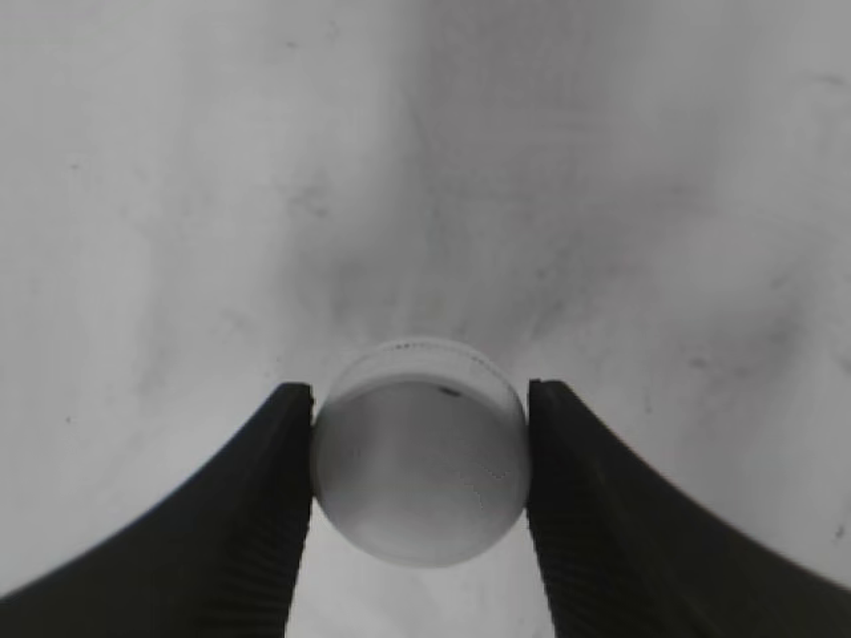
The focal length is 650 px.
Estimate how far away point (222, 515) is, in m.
0.077
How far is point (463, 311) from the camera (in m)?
0.137
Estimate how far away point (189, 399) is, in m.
0.141
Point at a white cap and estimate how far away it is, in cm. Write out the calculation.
Location: (422, 448)
Endpoints: (420, 338), (420, 566)
Span in the image = 566 - 338 = 228 px
Actual span ≈ 3.9 cm
Depth = focal length * actual span / span in the image = 650 * 3.9 / 228 = 11.1 cm
